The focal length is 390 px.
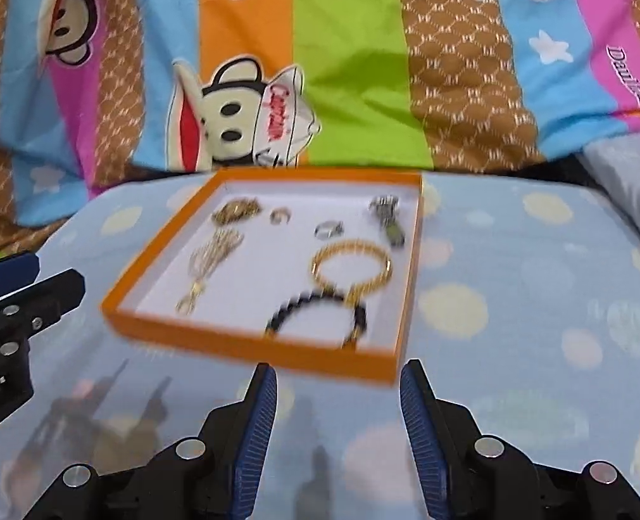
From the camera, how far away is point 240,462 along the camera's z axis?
0.243 ft

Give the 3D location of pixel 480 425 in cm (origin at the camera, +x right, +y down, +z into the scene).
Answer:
(8.4, 8.7, 18.1)

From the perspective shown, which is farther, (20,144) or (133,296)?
(20,144)

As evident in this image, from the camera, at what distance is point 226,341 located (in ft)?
0.731

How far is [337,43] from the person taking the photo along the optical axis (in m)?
0.451

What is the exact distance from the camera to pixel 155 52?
0.486 metres

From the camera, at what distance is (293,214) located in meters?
0.364

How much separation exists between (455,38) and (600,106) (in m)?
0.205

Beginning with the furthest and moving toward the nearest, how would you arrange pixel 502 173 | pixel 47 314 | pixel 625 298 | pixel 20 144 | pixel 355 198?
pixel 20 144, pixel 502 173, pixel 355 198, pixel 625 298, pixel 47 314

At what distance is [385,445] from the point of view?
18.2cm

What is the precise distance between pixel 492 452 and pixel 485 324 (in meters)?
0.180

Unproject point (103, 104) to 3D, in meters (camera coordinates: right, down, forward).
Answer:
(-0.367, -0.266, 0.553)

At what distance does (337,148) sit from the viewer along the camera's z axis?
0.479 meters

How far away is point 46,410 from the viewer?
0.219m

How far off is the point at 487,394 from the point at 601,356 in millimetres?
87

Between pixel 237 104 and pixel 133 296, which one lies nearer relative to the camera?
pixel 133 296

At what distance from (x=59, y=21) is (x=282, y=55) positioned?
1.463ft

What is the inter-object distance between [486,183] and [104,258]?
39.7cm

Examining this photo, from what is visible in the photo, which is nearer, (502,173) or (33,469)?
(33,469)

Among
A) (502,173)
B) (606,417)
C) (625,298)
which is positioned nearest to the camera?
(606,417)

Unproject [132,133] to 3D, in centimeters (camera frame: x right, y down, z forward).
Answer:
(-28.7, -19.5, 52.8)

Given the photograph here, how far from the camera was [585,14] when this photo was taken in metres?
0.395

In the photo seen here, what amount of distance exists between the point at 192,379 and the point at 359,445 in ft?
0.369
